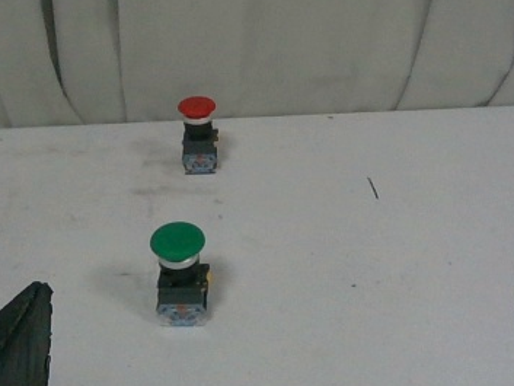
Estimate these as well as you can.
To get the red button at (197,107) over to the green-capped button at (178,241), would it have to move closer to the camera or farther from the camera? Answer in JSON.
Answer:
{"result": "closer"}
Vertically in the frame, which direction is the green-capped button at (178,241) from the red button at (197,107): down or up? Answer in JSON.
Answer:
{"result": "down"}
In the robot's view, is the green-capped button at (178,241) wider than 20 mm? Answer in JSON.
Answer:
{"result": true}
